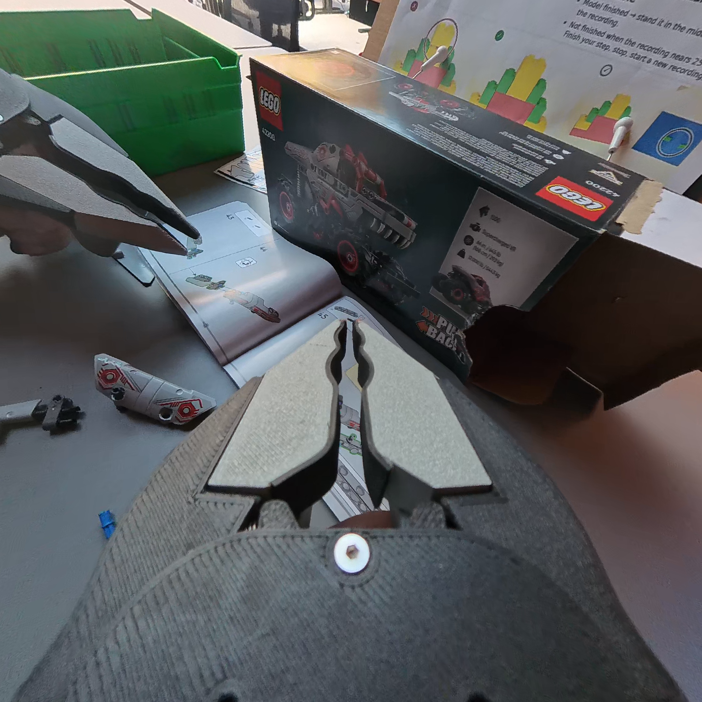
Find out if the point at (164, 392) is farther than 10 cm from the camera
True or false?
True
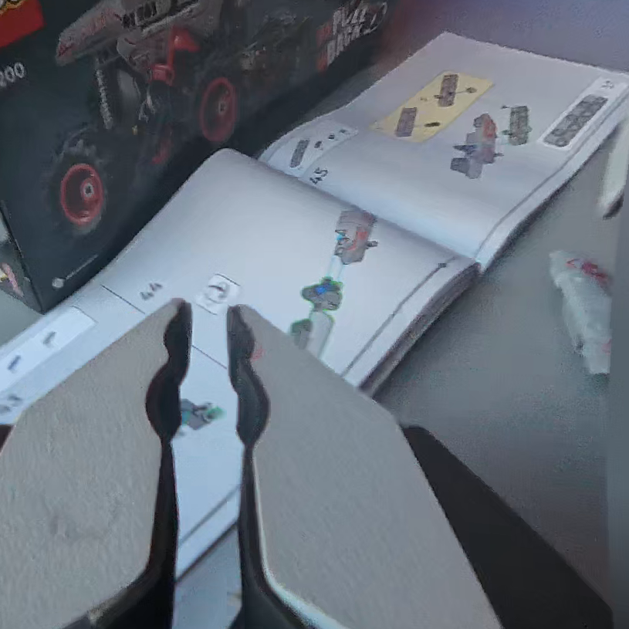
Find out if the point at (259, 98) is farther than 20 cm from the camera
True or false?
True
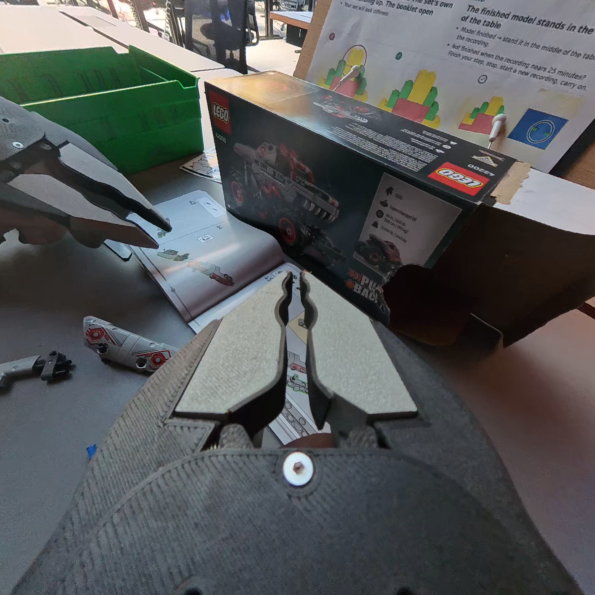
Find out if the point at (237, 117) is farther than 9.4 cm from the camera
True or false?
True
